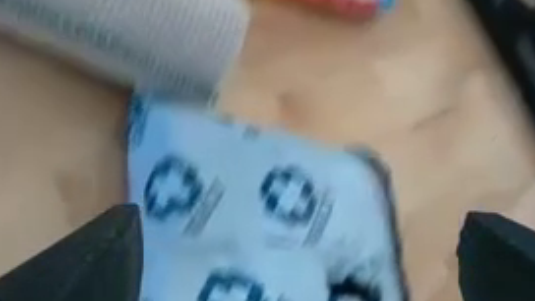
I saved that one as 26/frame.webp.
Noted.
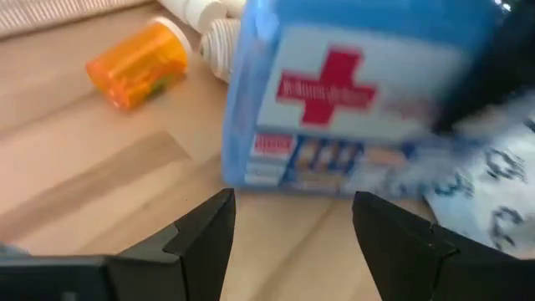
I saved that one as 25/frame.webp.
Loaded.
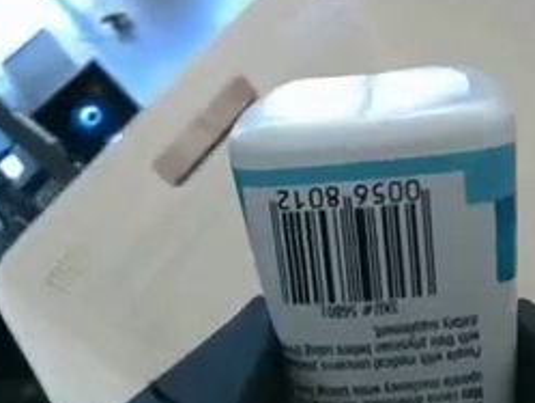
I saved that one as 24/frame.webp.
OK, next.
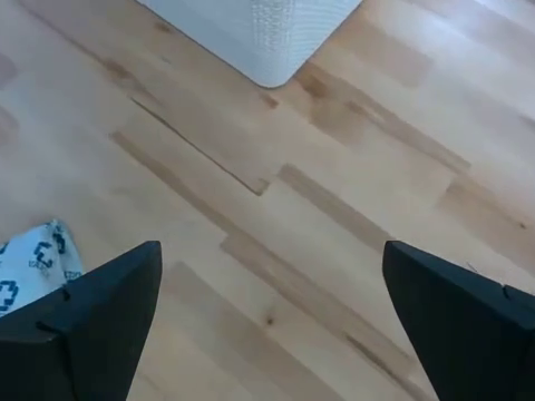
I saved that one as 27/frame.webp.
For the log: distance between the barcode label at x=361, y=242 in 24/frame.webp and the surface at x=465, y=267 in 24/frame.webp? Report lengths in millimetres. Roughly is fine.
13mm
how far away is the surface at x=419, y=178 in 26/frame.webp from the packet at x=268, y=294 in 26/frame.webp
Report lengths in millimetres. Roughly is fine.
200mm
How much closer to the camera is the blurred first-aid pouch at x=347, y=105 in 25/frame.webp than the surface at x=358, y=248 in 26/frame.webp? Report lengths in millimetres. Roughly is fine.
130mm
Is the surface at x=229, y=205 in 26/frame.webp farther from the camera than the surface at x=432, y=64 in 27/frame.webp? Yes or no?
no
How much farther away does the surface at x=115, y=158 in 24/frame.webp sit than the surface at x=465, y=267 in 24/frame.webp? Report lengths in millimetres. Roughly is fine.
326mm
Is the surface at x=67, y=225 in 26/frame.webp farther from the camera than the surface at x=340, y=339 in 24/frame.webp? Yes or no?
yes
